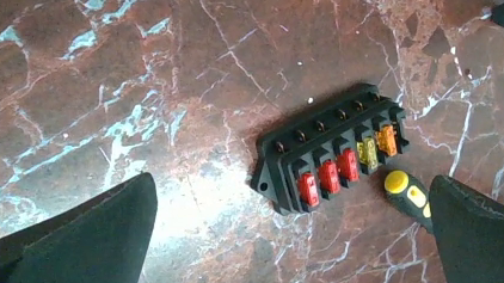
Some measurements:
[INFO] required lateral move for the fuse box at <342, 139>: right
[INFO] depth at the fuse box at <342, 139>: 0.270 m
